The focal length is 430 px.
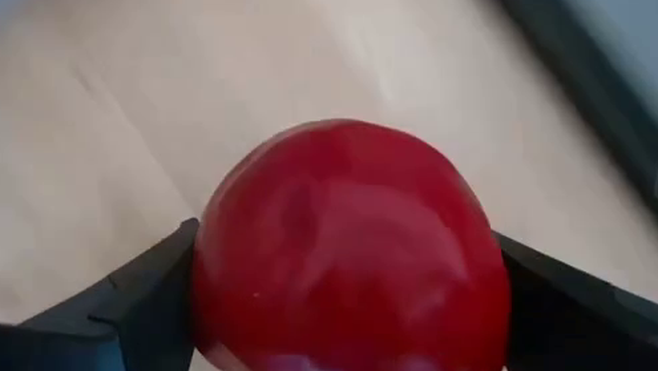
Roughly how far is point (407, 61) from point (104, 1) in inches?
5.53

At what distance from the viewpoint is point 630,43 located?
0.193m

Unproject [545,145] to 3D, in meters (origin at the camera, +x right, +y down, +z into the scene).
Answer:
(0.095, -0.018, 0.192)

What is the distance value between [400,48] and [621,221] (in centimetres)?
12.2

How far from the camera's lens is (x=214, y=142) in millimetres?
188

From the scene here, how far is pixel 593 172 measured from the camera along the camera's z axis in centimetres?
19.1

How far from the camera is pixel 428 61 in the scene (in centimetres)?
19.2

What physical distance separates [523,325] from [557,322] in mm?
10

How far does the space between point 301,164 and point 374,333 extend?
31 millimetres

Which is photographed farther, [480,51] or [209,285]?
[480,51]

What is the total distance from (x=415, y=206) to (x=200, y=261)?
0.042m

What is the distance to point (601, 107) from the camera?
0.591 feet

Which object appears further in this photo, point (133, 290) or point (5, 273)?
point (5, 273)

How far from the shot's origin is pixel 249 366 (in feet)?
0.238

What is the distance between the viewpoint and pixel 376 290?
0.069m

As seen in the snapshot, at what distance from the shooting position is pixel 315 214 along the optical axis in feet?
0.236

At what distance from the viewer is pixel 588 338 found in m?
0.073

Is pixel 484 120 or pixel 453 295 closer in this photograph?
pixel 453 295

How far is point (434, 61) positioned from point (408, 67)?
0.038 ft

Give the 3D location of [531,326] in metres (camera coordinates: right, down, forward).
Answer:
(0.039, 0.028, 0.086)

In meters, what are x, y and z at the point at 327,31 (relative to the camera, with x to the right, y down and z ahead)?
(-0.001, -0.069, 0.191)
